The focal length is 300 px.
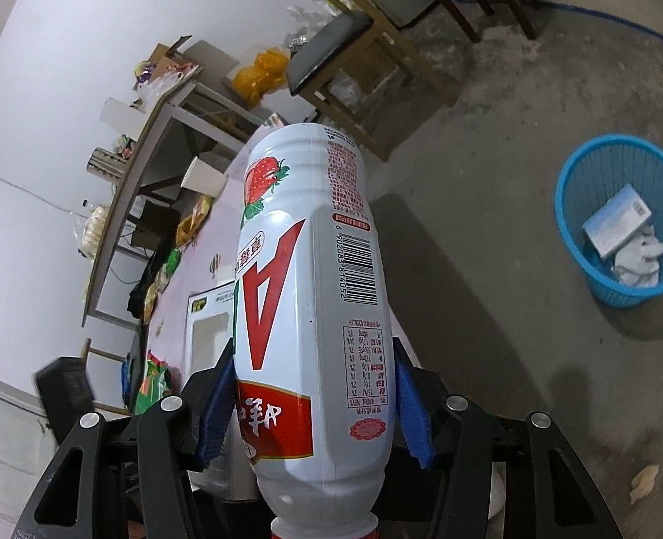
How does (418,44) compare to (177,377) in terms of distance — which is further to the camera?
(418,44)

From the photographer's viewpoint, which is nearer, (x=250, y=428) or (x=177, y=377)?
(x=250, y=428)

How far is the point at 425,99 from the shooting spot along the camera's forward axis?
924 millimetres

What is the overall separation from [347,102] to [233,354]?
1406 millimetres

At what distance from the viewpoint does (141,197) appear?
1.811 meters

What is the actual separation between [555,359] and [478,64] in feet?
3.128

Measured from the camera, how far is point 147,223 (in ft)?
5.492

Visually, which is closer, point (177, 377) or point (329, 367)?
point (329, 367)

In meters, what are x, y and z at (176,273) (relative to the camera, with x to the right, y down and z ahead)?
(-0.361, 0.010, 0.635)

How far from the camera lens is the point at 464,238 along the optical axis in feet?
2.178

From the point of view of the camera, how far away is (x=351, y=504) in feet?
0.262

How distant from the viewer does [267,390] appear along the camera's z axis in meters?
0.090

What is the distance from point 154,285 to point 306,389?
76.5 centimetres

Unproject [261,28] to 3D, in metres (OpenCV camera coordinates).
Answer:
(-0.433, -1.570, 1.437)

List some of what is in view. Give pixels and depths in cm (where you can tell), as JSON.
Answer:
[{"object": "strawberry drink bottle", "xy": [310, 318], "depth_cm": 9.3}, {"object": "blue wastebasket", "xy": [625, 220]}]

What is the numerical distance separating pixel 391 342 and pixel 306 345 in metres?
0.032

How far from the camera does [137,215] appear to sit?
1.663 meters

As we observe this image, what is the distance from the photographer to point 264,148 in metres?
0.135
